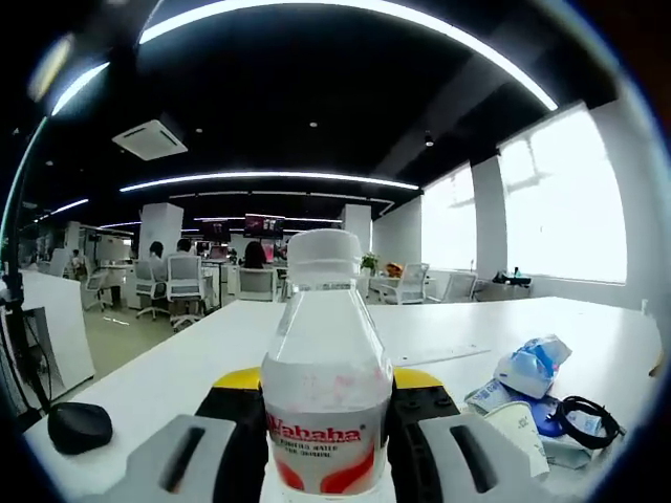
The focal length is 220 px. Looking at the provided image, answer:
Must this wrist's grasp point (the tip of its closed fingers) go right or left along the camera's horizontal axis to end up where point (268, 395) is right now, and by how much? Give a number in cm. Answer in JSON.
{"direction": "left", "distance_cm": 2.1}

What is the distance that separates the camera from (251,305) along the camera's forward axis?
0.846 metres

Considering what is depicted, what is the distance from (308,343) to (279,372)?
16 mm

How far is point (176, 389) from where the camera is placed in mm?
222

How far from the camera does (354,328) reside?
3.08 inches

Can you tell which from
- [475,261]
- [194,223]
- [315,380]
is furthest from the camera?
[194,223]

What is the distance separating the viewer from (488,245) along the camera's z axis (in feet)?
7.931

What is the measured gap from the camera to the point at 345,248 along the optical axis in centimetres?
8.2

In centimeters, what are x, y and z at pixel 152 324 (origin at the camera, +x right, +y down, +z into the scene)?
(-261.9, 85.1, 236.5)

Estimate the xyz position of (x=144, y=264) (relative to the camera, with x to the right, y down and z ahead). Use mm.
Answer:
(-2956, -23, 2559)

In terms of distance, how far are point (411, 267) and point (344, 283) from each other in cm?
260.0

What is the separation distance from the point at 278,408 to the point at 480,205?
3416 millimetres

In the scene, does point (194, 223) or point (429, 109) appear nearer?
point (429, 109)

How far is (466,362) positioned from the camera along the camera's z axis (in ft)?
1.172

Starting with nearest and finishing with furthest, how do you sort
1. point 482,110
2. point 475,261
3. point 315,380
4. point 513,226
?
point 315,380, point 482,110, point 513,226, point 475,261

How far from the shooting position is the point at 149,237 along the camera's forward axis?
11.620 feet

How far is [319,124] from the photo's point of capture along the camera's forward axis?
2.402 metres

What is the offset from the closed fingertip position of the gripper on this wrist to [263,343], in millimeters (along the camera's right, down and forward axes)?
(-151, 124, 339)

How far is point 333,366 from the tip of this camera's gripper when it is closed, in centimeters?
5.7

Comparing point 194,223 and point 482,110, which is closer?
point 482,110

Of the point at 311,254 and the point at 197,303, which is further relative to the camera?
the point at 197,303

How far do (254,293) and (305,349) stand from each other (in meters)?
2.453

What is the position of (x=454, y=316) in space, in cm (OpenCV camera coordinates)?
(46.9, 19.5, 74.1)

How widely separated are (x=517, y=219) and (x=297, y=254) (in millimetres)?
3008

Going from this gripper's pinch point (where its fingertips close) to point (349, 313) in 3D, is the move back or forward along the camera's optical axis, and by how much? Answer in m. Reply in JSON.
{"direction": "back", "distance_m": 0.044}

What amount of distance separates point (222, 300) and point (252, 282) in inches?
69.14

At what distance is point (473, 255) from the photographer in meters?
2.791
